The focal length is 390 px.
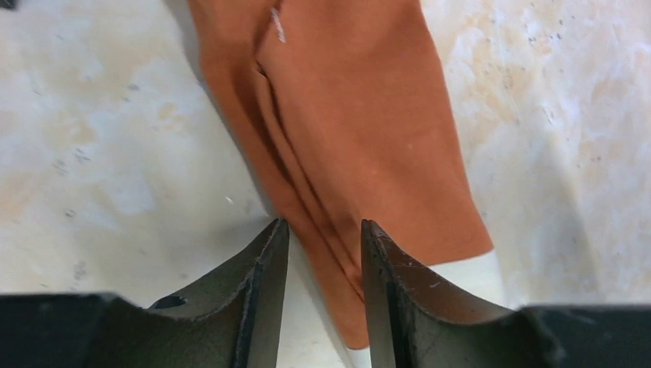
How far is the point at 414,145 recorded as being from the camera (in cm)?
16.0

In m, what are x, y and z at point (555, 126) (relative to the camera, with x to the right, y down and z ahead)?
(0.126, -0.032, 0.210)

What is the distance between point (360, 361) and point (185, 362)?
138 mm

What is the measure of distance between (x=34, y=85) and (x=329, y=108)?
0.320ft

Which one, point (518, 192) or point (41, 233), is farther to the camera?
point (518, 192)

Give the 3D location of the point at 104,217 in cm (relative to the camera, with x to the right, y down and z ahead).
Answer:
(-7.5, 1.1, 13.0)

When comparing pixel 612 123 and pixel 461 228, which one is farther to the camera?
pixel 612 123

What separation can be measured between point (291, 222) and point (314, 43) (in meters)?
0.069

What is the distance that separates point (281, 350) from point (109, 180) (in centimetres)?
9.3

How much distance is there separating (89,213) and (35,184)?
0.018m

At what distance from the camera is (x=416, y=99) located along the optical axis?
158mm

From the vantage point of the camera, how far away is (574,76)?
213 mm

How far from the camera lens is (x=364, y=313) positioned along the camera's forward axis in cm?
16.2

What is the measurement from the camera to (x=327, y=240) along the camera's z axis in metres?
0.153

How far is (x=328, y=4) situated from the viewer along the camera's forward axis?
0.145 m

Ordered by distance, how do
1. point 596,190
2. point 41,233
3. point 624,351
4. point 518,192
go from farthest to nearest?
point 596,190 → point 518,192 → point 41,233 → point 624,351

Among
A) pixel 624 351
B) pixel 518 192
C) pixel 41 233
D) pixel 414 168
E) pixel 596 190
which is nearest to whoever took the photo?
pixel 624 351

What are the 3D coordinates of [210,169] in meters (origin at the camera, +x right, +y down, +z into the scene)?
(-0.042, -0.005, 0.142)

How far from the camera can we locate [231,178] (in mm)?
146

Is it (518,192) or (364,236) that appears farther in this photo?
(518,192)

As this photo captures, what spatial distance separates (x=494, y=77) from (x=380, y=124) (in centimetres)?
7.7

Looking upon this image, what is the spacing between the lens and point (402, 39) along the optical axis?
155mm

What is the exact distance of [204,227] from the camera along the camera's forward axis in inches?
5.64
